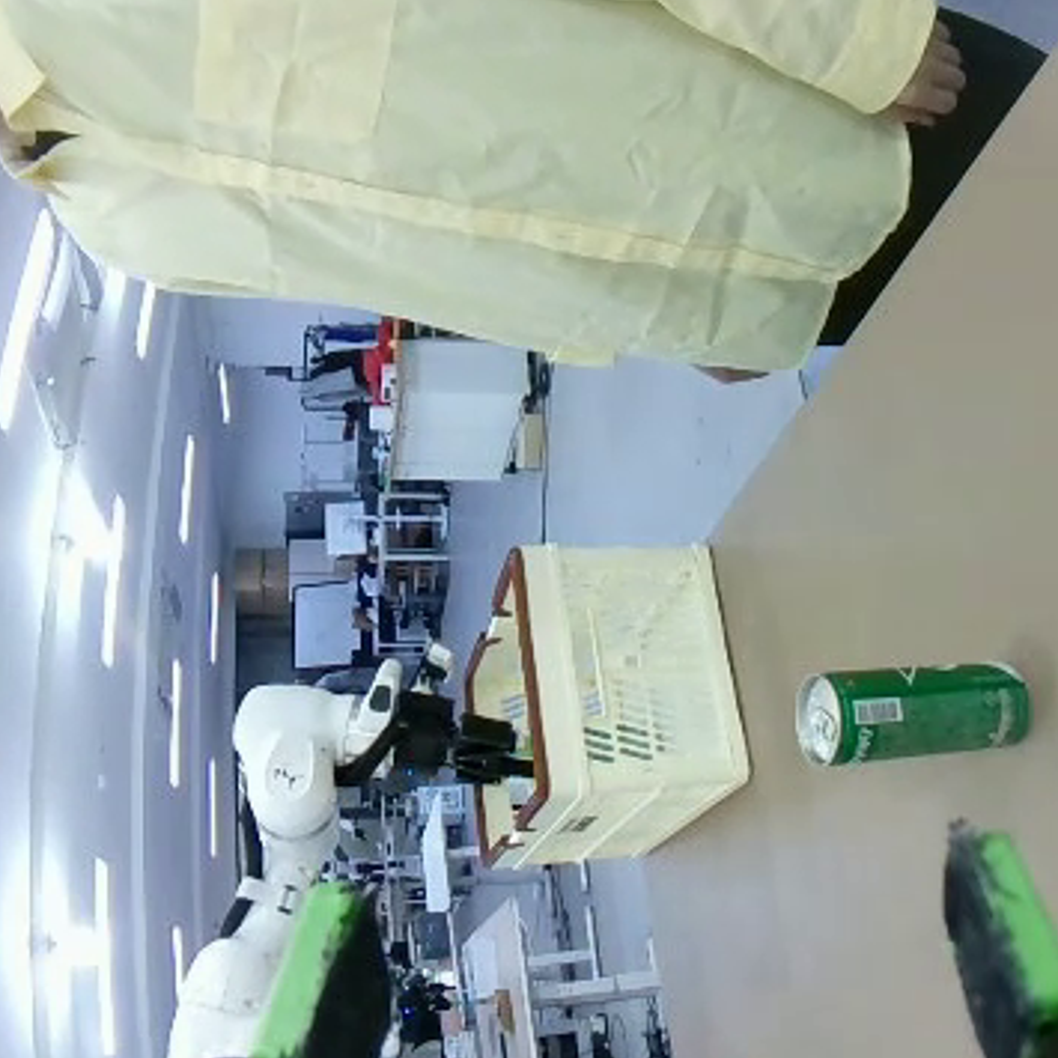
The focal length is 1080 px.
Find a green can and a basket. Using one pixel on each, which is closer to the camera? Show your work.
Green can: pixel (859, 716), depth ≈ 56.8 cm
Basket: pixel (600, 663), depth ≈ 99.6 cm
Comparison: 56.8 < 99.6
Closer to the camera: green can
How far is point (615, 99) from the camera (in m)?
0.678
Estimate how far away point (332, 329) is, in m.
5.154
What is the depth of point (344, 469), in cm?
520.4
